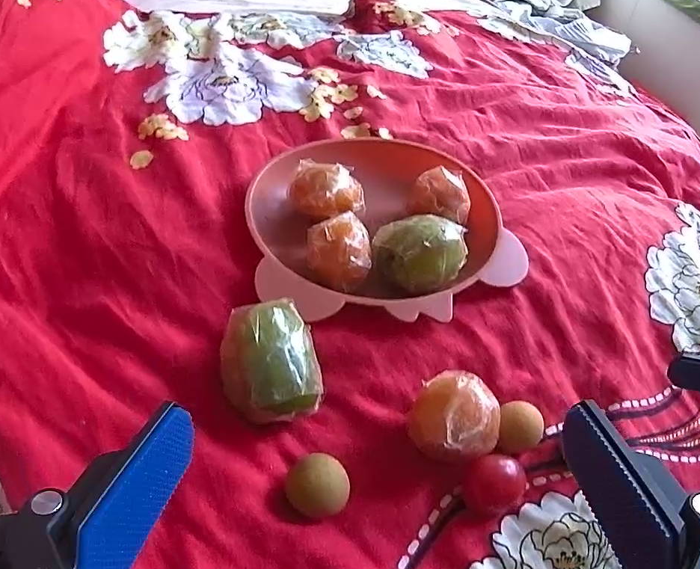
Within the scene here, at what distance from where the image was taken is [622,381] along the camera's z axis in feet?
0.734

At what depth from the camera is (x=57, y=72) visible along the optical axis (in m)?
0.307

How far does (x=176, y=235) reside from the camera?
0.792 feet

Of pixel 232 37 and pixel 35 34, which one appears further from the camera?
pixel 232 37

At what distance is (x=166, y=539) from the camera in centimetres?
14.6

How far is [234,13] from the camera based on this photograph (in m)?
0.544

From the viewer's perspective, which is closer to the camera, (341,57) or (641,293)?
(641,293)

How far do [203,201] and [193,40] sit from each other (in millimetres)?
295

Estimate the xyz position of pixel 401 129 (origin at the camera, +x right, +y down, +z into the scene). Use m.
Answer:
(0.040, -0.123, 0.350)

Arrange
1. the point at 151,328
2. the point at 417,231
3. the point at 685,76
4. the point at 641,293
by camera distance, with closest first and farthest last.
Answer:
the point at 151,328
the point at 417,231
the point at 641,293
the point at 685,76

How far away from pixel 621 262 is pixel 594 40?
4.705 feet

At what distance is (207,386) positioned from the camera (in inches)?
7.80

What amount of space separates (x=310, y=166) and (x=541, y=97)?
306mm

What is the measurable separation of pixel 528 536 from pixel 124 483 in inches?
6.81

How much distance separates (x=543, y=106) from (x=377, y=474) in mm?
386

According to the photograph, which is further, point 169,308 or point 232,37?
point 232,37

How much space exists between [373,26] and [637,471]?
564 mm

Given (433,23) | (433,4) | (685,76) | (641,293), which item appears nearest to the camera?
(641,293)

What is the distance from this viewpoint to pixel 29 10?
0.269 metres

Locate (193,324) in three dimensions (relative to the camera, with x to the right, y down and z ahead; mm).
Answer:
(-77, 19, 217)

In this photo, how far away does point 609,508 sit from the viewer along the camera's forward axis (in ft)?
0.255

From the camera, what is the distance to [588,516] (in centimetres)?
17.7

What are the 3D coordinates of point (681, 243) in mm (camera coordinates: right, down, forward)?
(263, -33, 297)
